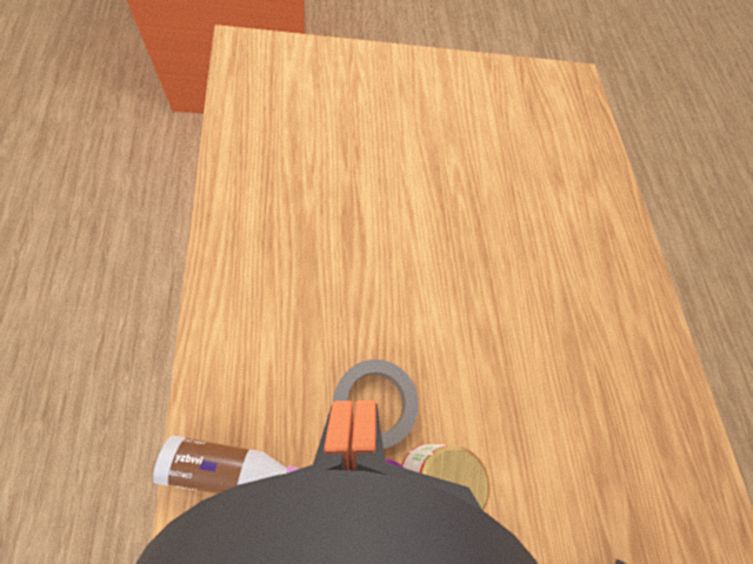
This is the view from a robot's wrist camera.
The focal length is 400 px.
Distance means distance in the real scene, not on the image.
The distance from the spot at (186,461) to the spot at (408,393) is 26.6 centimeters.
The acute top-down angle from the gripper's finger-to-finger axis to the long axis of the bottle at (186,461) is 11 deg.
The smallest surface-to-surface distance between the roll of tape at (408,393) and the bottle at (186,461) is 6.4 centimeters.
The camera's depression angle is 67 deg.
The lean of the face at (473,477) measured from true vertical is 90 deg.
